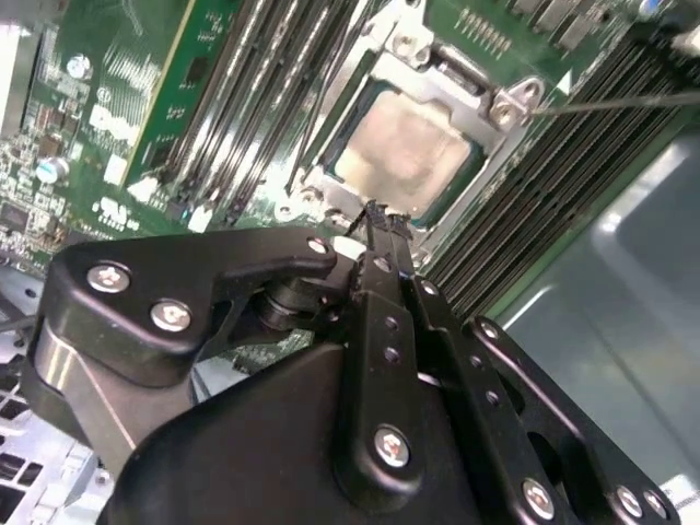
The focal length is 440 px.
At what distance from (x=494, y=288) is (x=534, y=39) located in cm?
10.7

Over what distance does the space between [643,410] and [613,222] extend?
0.083m

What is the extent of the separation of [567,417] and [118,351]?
0.304 ft

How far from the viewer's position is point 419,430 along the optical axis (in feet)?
0.223

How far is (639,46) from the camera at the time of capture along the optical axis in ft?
0.505

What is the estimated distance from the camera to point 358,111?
0.542ft

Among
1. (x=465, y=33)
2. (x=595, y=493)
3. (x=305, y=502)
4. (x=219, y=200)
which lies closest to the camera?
(x=305, y=502)

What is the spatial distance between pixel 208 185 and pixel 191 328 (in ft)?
0.400

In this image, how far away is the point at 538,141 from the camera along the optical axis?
0.174m

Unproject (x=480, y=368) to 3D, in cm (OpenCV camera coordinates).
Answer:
(2.9, 2.3, 9.4)

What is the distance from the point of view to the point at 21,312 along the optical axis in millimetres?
209

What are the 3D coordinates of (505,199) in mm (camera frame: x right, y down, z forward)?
(68, -26, 185)

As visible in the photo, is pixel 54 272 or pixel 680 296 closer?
pixel 54 272

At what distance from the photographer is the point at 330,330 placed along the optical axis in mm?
110

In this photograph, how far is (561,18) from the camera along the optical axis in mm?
149

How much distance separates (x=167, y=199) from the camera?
188mm

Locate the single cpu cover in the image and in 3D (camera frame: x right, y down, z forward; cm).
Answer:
(482, 94), at (5.1, -6.3, 16.3)

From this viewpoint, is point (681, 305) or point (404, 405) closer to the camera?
point (404, 405)
